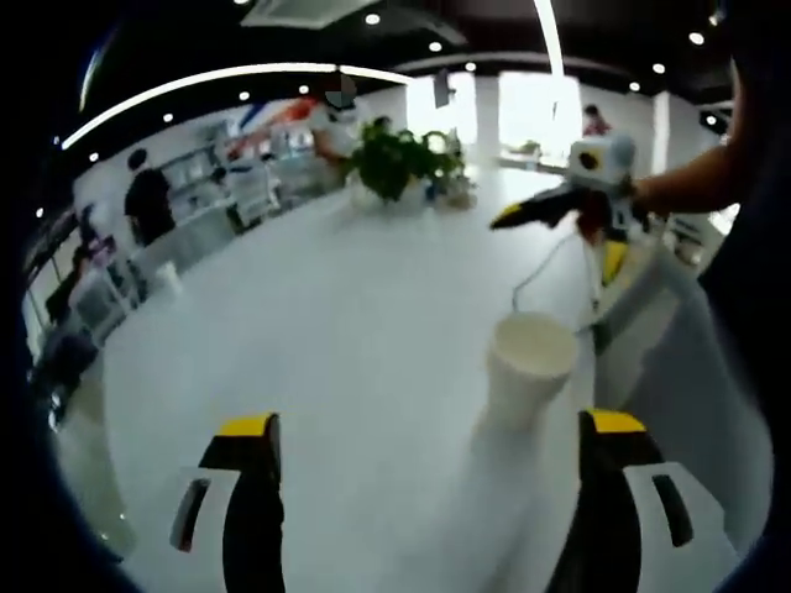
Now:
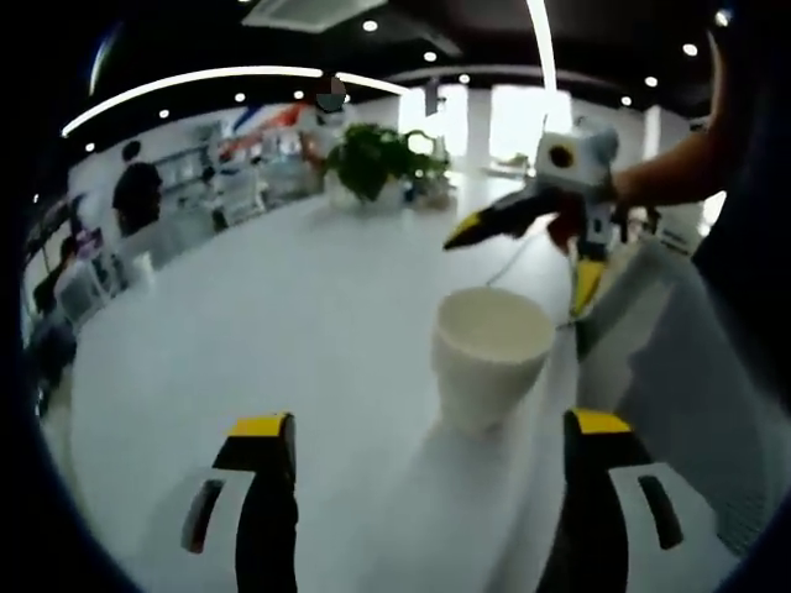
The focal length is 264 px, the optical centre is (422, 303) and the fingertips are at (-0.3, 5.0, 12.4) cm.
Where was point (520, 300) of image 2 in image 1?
[548, 325]
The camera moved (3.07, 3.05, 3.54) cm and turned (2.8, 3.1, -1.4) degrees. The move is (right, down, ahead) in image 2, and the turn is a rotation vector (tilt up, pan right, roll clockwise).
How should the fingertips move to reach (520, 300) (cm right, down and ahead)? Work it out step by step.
Same point in image 1: (548, 325)
Lens distortion: small
Corrected for the turn = (548, 325) rotated by (-2.8, -3.1, 1.4) degrees = (531, 340)
Shift in y = 340 - 300 = 40 px
Pixels from centre = 340 - 303 = 37 px
Depth = (focal length * move down - pixels from centre * move ahead) / shift = (264 * 3.05 - 37 * 3.54) / 40 = (805.2 - 130.98) / 40 = 674.22 / 40 = 16.9 cm
Right of the camera: about 6.6 cm
Down from the camera: about -0.2 cm
From the fingertips = (right, down, depth) - fingertips = (6.6, -0.2, 16.9) - (-0.3, 5.0, 12.4) = (6.9, -5.2, 4.5) cm
Would closing now pinch that exact spot? no
